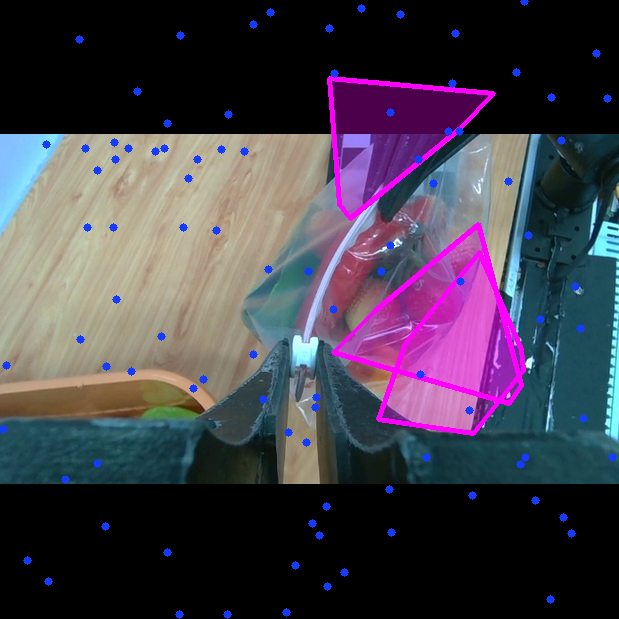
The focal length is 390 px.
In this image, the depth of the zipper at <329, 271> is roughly 0.157 m.
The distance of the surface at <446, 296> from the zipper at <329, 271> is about 0.103 m.
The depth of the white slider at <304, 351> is 0.139 m.
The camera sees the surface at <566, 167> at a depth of 0.428 m.
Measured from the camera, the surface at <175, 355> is 0.478 m away.
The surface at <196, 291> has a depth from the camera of 0.504 m.
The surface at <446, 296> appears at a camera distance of 0.229 m.
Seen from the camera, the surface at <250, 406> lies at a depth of 0.085 m.
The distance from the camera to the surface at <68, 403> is 0.352 m.
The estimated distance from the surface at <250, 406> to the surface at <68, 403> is 0.347 m.
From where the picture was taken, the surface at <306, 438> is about 0.429 m away.
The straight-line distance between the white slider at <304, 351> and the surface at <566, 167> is 0.445 m.
